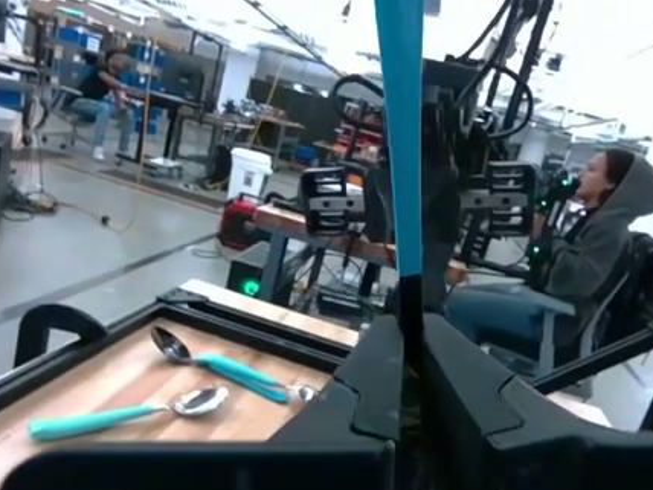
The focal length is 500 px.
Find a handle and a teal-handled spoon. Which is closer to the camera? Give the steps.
Handle: pixel (48, 428), depth ≈ 44.8 cm
Teal-handled spoon: pixel (200, 402), depth ≈ 55.4 cm
Depths: 44.8 < 55.4
Closer to the camera: handle
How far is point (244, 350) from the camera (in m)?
0.711
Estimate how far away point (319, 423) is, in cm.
6.1
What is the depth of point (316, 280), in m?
2.806
